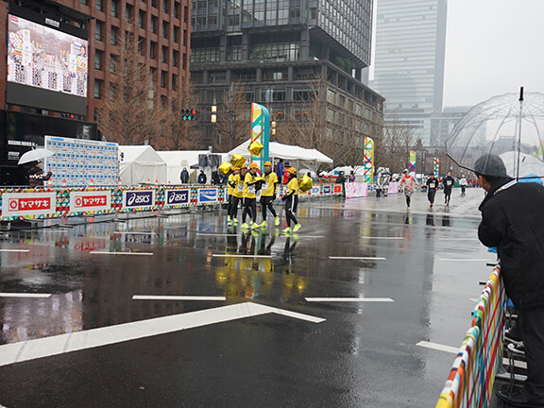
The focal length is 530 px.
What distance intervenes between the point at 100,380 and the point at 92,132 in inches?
982

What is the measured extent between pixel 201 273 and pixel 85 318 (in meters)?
2.95

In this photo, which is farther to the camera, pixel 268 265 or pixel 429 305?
pixel 268 265

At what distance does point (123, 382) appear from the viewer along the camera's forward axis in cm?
433

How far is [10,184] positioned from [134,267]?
1712 cm

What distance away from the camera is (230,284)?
8.06 metres

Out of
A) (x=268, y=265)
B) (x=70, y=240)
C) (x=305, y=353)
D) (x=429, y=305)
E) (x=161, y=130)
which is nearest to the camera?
(x=305, y=353)

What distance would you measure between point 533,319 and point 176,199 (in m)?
17.2

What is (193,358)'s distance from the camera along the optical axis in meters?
4.89

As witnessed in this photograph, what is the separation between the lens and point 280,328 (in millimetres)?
5909

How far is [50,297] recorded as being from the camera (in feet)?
23.0

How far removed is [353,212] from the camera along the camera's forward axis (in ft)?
77.6

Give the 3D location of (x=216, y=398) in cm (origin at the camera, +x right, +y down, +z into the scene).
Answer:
(-42, 149, 406)

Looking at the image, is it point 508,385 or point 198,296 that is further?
point 198,296

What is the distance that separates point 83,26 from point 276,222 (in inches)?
1866

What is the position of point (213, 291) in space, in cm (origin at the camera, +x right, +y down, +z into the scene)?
(-84, 126, 759)

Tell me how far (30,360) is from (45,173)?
59.9 ft

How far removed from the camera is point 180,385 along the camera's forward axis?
14.1 feet

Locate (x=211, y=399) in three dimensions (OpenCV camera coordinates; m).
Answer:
(-0.47, 1.50, 4.05)

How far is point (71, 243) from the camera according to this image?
1210 centimetres

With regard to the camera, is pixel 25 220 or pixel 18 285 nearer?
pixel 18 285

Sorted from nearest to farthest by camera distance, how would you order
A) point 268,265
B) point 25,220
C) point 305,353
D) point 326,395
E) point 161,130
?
point 326,395, point 305,353, point 268,265, point 25,220, point 161,130

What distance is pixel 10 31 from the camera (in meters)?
34.4
